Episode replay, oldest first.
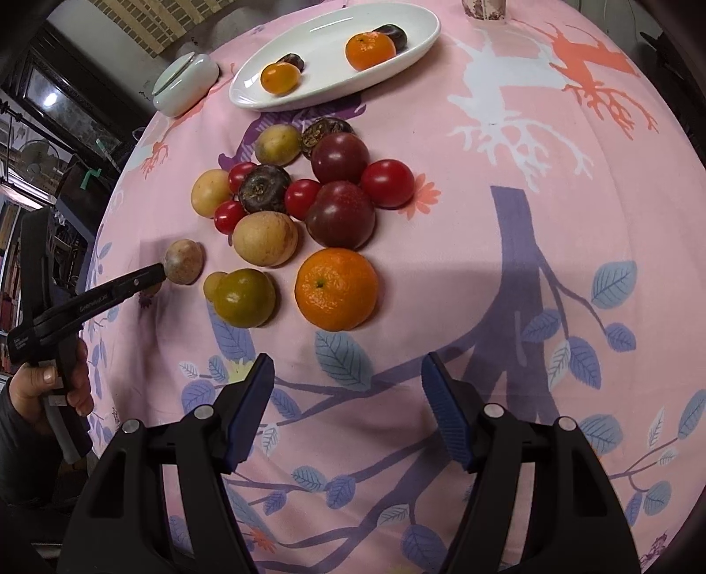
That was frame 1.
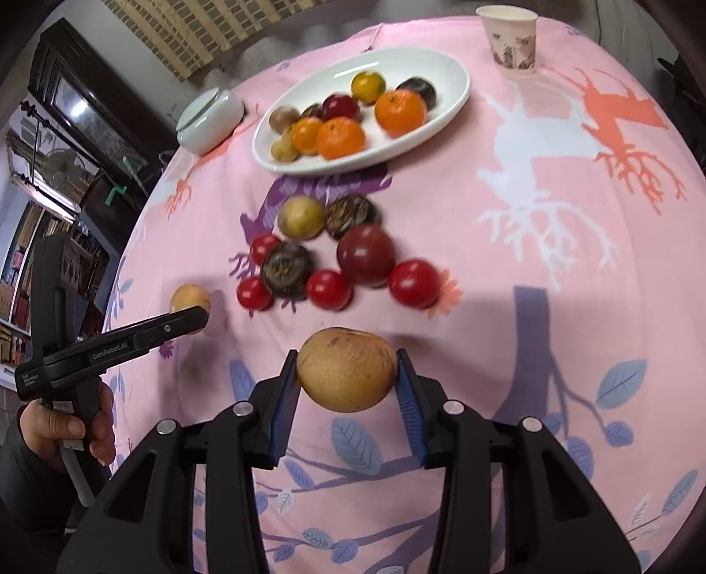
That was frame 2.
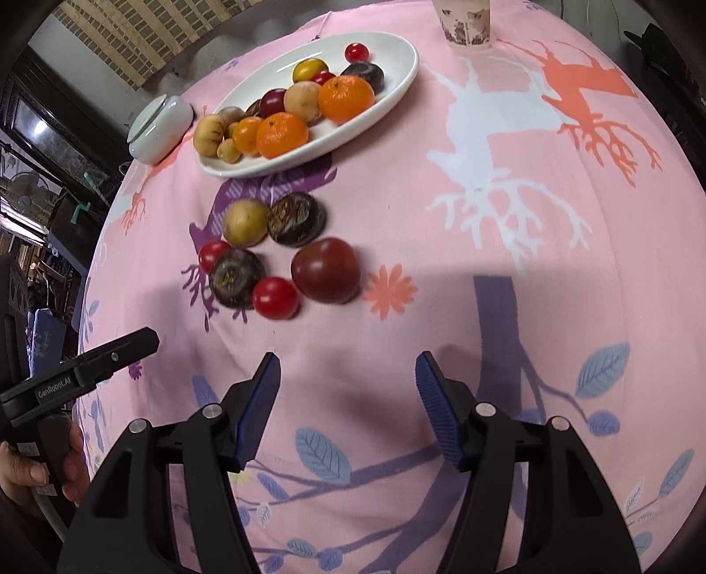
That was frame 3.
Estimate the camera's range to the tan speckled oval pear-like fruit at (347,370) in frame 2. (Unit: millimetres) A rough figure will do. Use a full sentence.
The camera is separated from the tan speckled oval pear-like fruit at (347,370) in frame 2 by 94 millimetres.
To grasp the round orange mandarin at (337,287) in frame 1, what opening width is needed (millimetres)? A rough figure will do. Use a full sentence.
From the image, the width of the round orange mandarin at (337,287) in frame 1 is estimated at 44 millimetres.
